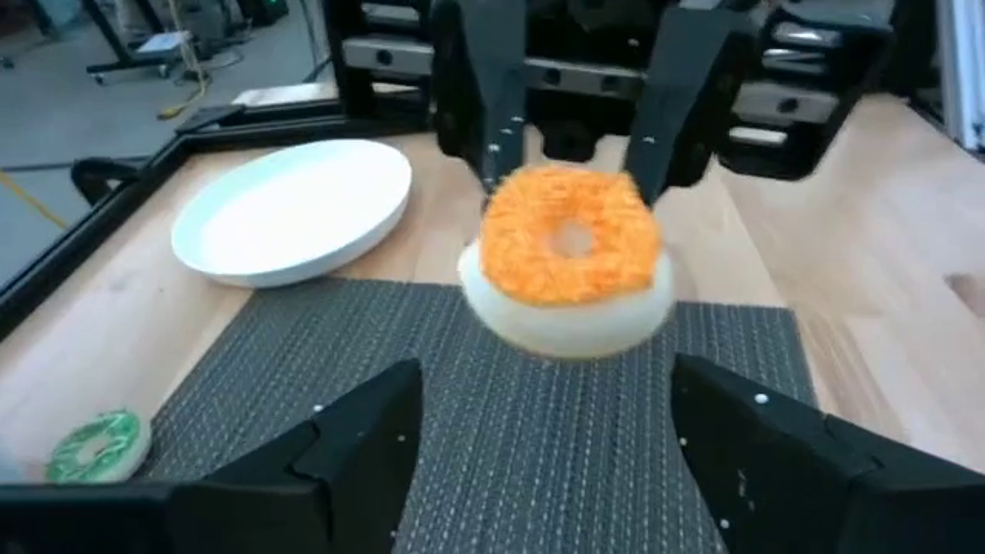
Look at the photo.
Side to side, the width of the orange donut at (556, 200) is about 3.9 centimetres.
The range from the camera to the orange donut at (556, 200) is 11.6 centimetres.
